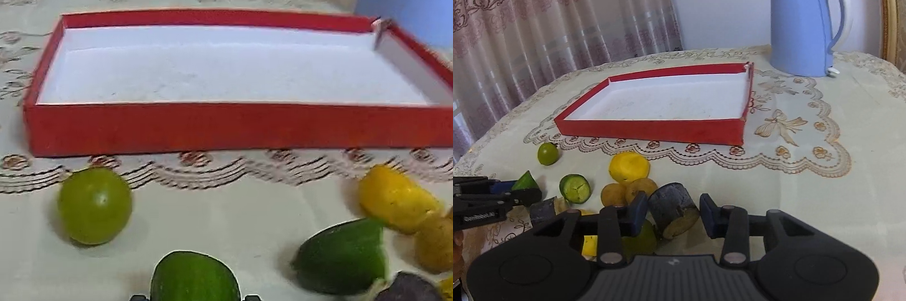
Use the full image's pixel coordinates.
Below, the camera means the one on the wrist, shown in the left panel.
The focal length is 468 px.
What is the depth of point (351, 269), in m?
0.179
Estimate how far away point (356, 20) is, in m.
0.425
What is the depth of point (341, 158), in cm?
28.0
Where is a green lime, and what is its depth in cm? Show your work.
Position in the image: (93, 206)
Edges: (93, 167), (93, 246)
Size in the image = 246 - 167 = 79 px
Real size ≈ 3.6 cm
Distance = focal length · real size / size in the image = 468 · 3.6 / 79 = 21.3 cm
